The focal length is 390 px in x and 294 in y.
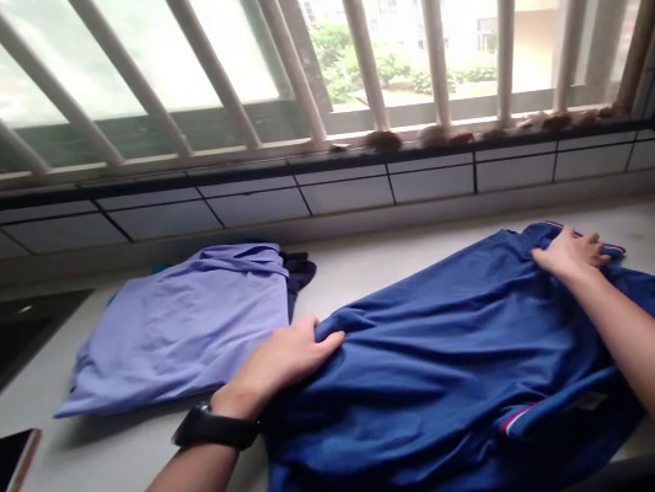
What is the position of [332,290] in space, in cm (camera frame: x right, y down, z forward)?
(1.3, 10.2, 69.4)

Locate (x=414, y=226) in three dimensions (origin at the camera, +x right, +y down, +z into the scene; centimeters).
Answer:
(16.7, -4.9, 72.9)

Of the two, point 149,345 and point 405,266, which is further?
point 405,266

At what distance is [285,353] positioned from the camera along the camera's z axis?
39.5 cm

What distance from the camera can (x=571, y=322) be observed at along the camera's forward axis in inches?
16.10

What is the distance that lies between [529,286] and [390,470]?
0.320 metres

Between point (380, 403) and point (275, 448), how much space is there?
4.19 inches

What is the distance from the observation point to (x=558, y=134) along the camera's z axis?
0.570m

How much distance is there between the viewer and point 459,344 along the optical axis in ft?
1.389

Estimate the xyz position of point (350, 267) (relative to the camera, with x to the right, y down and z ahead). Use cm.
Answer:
(4.5, 5.2, 71.9)

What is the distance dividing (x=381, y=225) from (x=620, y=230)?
42.4 centimetres

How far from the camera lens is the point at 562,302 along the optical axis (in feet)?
1.447

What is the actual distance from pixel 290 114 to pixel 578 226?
0.525 meters

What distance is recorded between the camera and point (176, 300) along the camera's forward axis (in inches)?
23.68

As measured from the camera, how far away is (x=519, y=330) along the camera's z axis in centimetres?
42.1

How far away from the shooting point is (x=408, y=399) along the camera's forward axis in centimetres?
38.0

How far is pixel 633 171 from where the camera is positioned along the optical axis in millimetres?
616

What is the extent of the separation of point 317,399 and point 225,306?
0.233 m

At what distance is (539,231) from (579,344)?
280 mm
